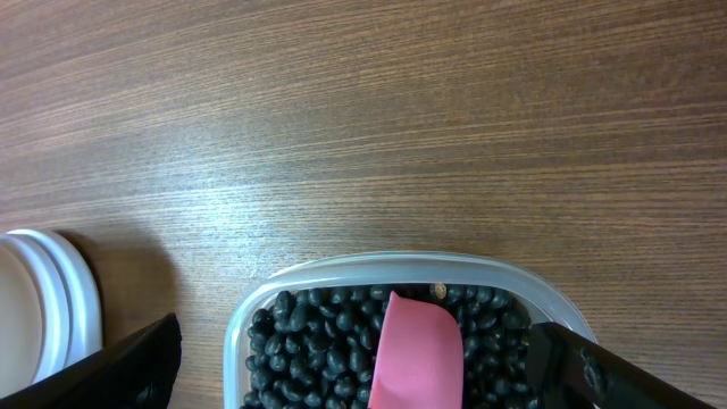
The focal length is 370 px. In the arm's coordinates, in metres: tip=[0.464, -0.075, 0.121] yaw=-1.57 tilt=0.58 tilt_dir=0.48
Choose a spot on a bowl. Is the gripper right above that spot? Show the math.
Bowl: pixel (390, 267)
Where the gripper would land: (407, 295)
Offset right in the image ~ -0.005 m
Offset up in the image ~ 0.013 m
Image right, in the arm's axes = (cos(yaw), sin(yaw)) = (cos(-1.57), sin(-1.57)) = (0.001, -1.000)
Image up, in the arm's axes = (-sin(yaw), cos(yaw)) = (1.000, 0.001)
Move = offset right * image right + offset up * image up = -0.005 * (0.001, -1.000) + 0.013 * (1.000, 0.001) = (0.013, 0.005) m
Goal = tip + move = (0.464, -0.075) + (0.013, 0.005) = (0.477, -0.070) m
Length of the move = sqrt(0.013**2 + 0.005**2) = 0.014 m
Lined up (within 0.02 m)? 0.014 < 0.02, so yes
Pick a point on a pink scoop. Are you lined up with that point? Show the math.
Pink scoop: pixel (420, 358)
Where the gripper would land: (407, 295)
Offset right in the image ~ 0.008 m
Offset up in the image ~ -0.021 m
Image right, in the arm's axes = (cos(yaw), sin(yaw)) = (cos(-1.57), sin(-1.57)) = (0.001, -1.000)
Image up, in the arm's axes = (-sin(yaw), cos(yaw)) = (1.000, 0.001)
Move = offset right * image right + offset up * image up = 0.008 * (0.001, -1.000) + (-0.021) * (1.000, 0.001) = (-0.021, -0.008) m
Goal = tip + move = (0.464, -0.075) + (-0.021, -0.008) = (0.443, -0.083) m
Length of the move = sqrt((-0.021)**2 + (-0.008)**2) = 0.022 m
Lined up (within 0.02 m)? 0.022 >= 0.02, so no
